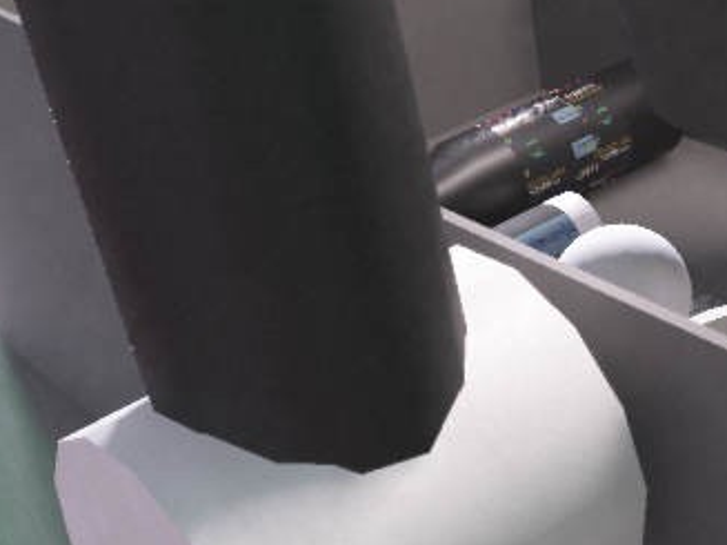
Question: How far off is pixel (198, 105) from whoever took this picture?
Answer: 312 mm

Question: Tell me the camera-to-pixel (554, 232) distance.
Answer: 816 mm

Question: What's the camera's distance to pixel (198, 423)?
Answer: 347 mm

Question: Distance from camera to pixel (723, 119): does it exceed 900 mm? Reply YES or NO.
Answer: NO

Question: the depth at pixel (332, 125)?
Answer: 321 mm

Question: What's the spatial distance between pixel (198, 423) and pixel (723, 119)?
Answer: 349 mm

